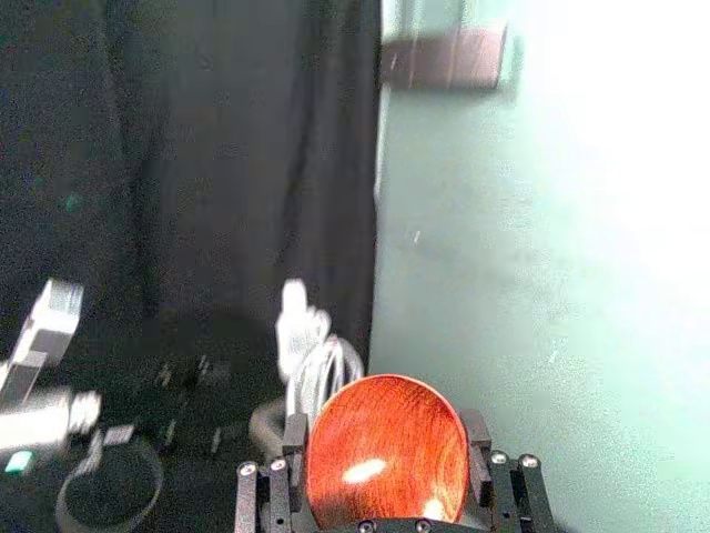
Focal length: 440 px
How far away from the viewer does the surface at <632, 341> sit (mm)? 660 mm
How far away from the viewer does the surface at <600, 192> sit (mm)? 655 mm
How far away from the viewer does the surface at <679, 489> sit (mm)? 651 mm
How far away from the viewer does the surface at <80, 138> sit (mm)? 652 mm
How far away from the viewer does the surface at <596, 207> sit (mm)? 663 mm
How far away from the viewer does the surface at <453, 285> sit (mm)? 882 mm
Find the distance between the surface at <80, 138> and the surface at <600, 192>. (in mm) 789 mm
